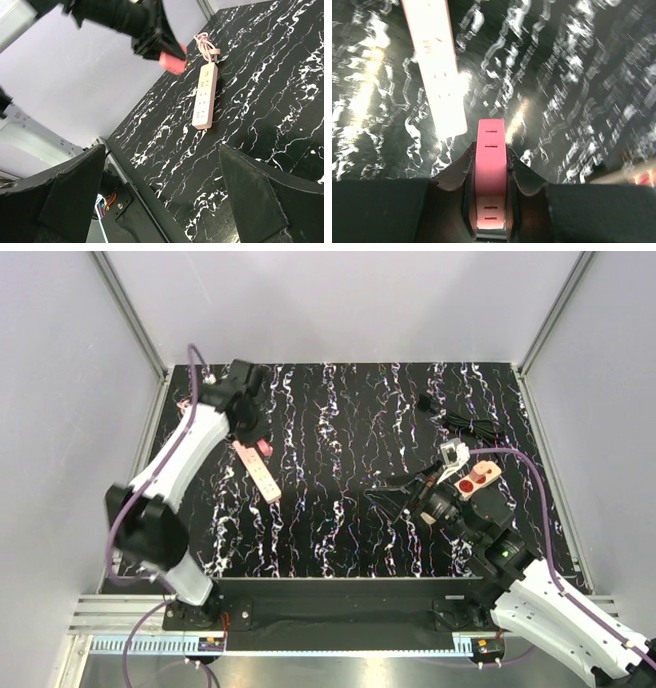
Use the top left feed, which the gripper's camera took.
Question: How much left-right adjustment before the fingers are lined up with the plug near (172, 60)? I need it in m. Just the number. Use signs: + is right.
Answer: 0.019

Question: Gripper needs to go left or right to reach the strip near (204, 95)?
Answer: right

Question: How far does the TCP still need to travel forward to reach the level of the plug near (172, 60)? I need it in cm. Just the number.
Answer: 26.0

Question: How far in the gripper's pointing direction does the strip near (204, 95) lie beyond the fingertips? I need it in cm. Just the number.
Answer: 31.0

